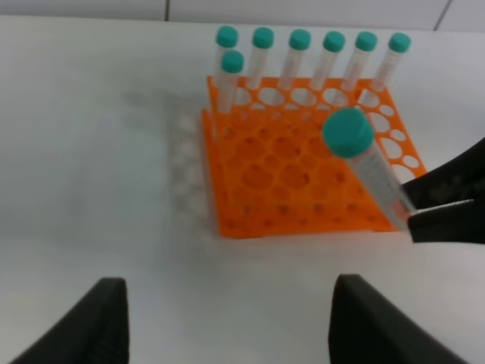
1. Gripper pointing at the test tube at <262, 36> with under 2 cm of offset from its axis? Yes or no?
no
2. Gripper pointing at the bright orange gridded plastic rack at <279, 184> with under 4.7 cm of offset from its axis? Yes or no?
no
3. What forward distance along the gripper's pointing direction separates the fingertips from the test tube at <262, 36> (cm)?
40.7
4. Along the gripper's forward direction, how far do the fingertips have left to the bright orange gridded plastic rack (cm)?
32.5
